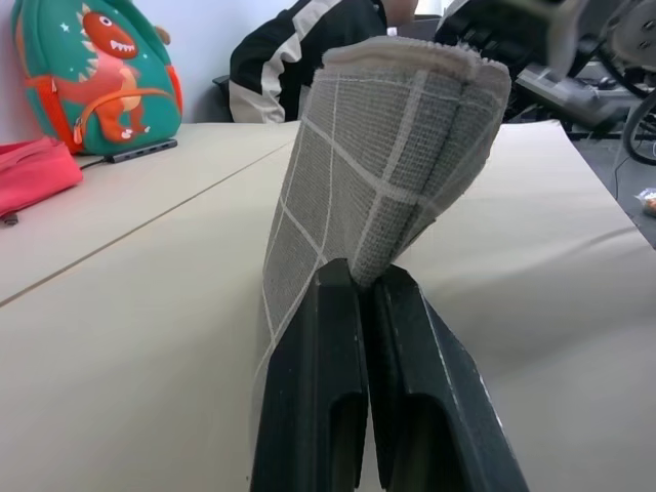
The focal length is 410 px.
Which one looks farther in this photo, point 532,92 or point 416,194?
point 532,92

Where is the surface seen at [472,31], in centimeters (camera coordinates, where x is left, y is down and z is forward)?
(-7.4, -10.7, 19.4)

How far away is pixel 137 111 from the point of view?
25.95 inches

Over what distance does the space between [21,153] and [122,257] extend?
23.3cm

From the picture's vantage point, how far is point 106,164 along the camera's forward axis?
57.5 cm

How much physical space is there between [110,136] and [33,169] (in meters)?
0.205

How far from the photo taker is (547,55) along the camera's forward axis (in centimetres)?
17.1

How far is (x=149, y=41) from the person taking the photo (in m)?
0.720

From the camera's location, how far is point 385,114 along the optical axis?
0.260ft

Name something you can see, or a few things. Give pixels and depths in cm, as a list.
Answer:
- plaid fabric [391, 154]: 7.5 cm

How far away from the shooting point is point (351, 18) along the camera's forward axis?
0.965m

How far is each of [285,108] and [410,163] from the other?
38.50 inches

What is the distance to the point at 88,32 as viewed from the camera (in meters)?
0.618

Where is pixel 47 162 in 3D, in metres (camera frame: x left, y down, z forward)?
(0.311, -0.096, 0.445)

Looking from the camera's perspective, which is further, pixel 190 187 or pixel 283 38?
pixel 283 38

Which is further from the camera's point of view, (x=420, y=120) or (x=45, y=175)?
(x=45, y=175)

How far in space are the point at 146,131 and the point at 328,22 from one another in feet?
1.736

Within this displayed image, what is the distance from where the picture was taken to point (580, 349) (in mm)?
193
